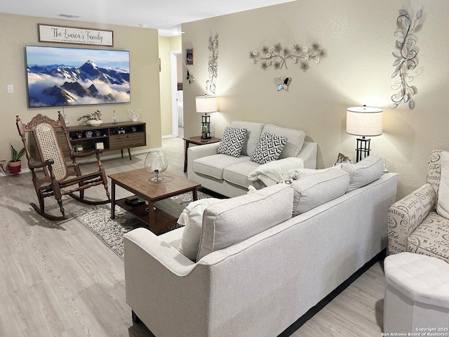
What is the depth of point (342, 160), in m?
3.674
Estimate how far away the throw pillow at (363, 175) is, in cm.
263.9
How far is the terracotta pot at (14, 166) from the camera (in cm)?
551.6
